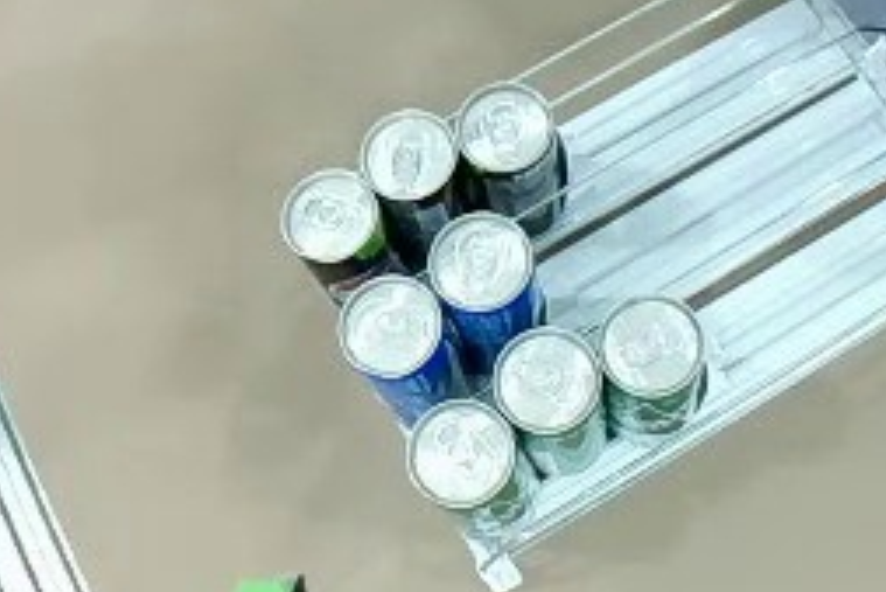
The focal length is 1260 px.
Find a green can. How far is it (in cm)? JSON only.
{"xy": [653, 338], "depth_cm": 60.0}
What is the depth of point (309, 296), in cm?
75.8
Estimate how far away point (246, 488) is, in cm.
72.0
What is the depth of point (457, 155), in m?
0.648
